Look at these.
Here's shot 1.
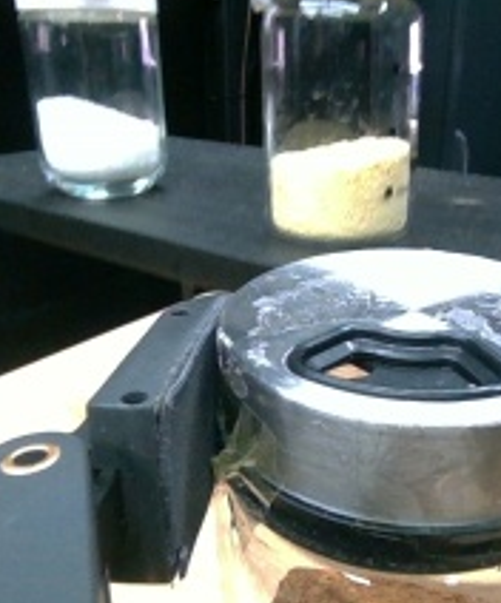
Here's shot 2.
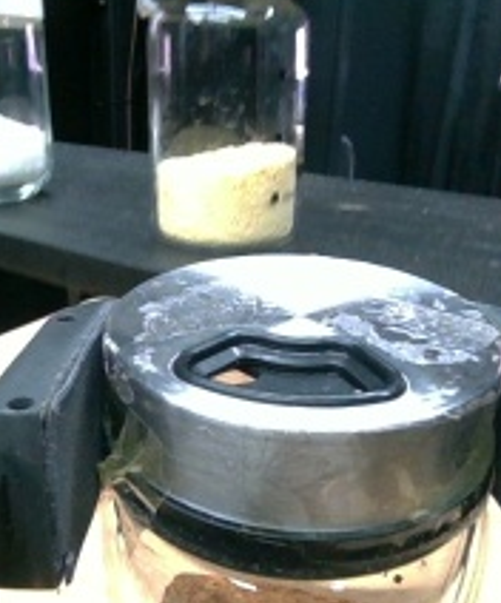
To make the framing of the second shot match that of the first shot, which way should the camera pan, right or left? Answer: Left.
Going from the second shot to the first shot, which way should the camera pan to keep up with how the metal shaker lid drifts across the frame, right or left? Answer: Right.
